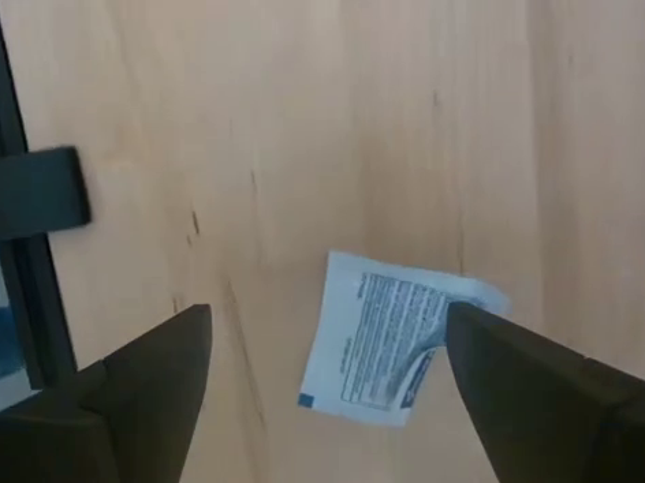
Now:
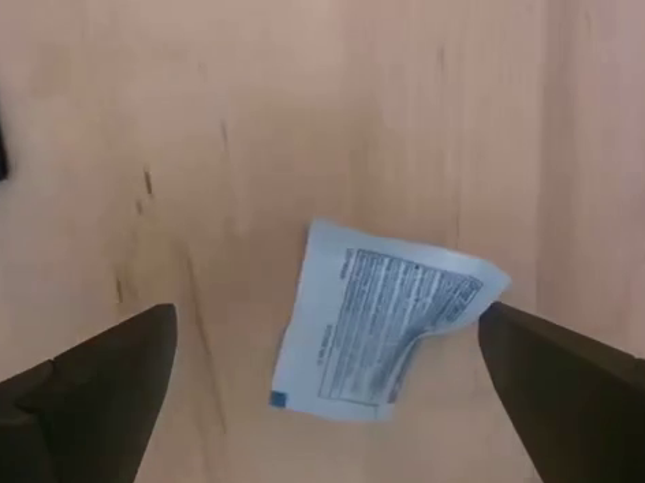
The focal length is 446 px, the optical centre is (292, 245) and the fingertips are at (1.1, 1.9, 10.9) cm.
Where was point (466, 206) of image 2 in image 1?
[469, 233]
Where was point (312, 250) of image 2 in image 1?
[331, 275]
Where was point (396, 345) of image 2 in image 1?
[407, 357]
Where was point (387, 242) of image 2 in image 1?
[396, 268]
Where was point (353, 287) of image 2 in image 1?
[368, 305]
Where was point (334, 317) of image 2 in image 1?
[352, 331]
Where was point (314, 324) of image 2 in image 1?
[336, 337]
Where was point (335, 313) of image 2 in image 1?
[354, 328]
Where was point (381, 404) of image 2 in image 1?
[396, 408]
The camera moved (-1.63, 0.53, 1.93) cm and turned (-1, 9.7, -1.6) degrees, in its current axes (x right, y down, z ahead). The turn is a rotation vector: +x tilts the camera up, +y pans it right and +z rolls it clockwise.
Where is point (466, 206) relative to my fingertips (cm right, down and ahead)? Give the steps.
Match in image 1: (469, 233)
Lens distortion: small
Corrected for the turn = (469, 233) rotated by (1, -9.7, 1.6) degrees = (387, 230)
Disparity in x = 387 - 466 = -79 px
Pixels from centre = 387 - 292 = 95 px
Depth = (focal length * move right - pixels from centre * move ahead) / disparity = (446 * (-1.63) - 95 * 1.93) / (-79) = (-726.98 - 183.35) / (-79) = -910.33 / (-79) = 11.5 cm
Right of the camera = (x - centre x) * depth / focal length = (466 - 292) * 11.5 / 446 = 4.5 cm
Down from the camera = (y - centre y) * depth / focal length = (206 - 245) * 11.5 / 446 = -1.0 cm
From the fingertips = (right, down, depth) - fingertips = (4.5, -1.0, 11.5) - (1.1, 1.9, 10.9) = (3.4, -2.9, 0.6) cm
Between the fingers? no
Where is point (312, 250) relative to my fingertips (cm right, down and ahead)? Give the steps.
Match in image 1: (331, 275)
Lens distortion: small
Corrected for the turn = (331, 275) rotated by (1, -9.7, 1.6) degrees = (255, 267)
Disparity in x = 255 - 312 = -57 px
Pixels from centre = 255 - 292 = -37 px
Depth = (focal length * move right - pixels from centre * move ahead) / disparity = (446 * (-1.63) - (-37) * 1.93) / (-57) = (-726.98 - (-71.41)) / (-57) = -655.57 / (-57) = 11.5 cm
Right of the camera = (x - centre x) * depth / focal length = (312 - 292) * 11.5 / 446 = 0.5 cm
Down from the camera = (y - centre y) * depth / focal length = (250 - 245) * 11.5 / 446 = 0.1 cm
From the fingertips = (right, down, depth) - fingertips = (0.5, 0.1, 11.5) - (1.1, 1.9, 10.9) = (-0.6, -1.8, 0.6) cm
Between the fingers? maybe
